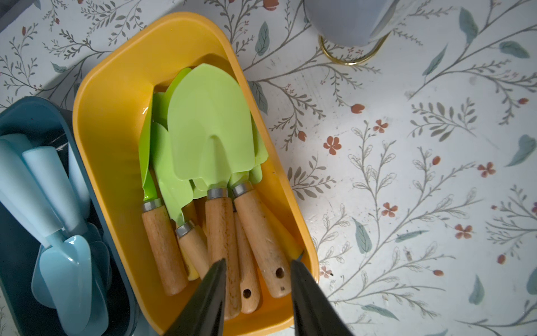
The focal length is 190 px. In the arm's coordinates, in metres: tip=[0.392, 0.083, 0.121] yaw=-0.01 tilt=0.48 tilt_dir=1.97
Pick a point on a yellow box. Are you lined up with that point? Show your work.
Yellow box: at (183, 41)
Spot straight below the gripper: (277, 227)
Gap right in the picture ≈ -0.084 m
Gap up in the picture ≈ 0.150 m
Picture right, in the arm's axes = (cos(yaw), sin(yaw)) = (cos(-0.01), sin(-0.01)) = (1.000, -0.010)
Picture up, in the arm's axes = (-sin(yaw), cos(yaw)) = (0.010, 1.000)
Move = gap right * picture right + gap up * picture up = -0.084 * (1.000, -0.010) + 0.150 * (0.010, 1.000) = (-0.083, 0.151) m
Target = tip + move = (0.392, 0.083) + (-0.083, 0.151) = (0.309, 0.234) m
Distance to move = sqrt((-0.083)^2 + 0.151^2) = 0.172 m
Lined up (within 0.02 m)? 0.172 >= 0.02, so no
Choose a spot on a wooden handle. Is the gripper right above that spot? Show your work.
Wooden handle: at (161, 235)
Spot straight below the gripper: (277, 227)
Gap right in the picture ≈ -0.109 m
Gap up in the picture ≈ -0.014 m
Picture right, in the arm's axes = (cos(yaw), sin(yaw)) = (cos(-0.01), sin(-0.01)) = (1.000, -0.010)
Picture up, in the arm's axes = (-sin(yaw), cos(yaw)) = (0.010, 1.000)
Move = gap right * picture right + gap up * picture up = -0.109 * (1.000, -0.010) + (-0.014) * (0.010, 1.000) = (-0.109, -0.013) m
Target = tip + move = (0.392, 0.083) + (-0.109, -0.013) = (0.283, 0.070) m
Distance to move = sqrt((-0.109)^2 + (-0.013)^2) = 0.110 m
Lined up (within 0.02 m)? 0.110 >= 0.02, so no
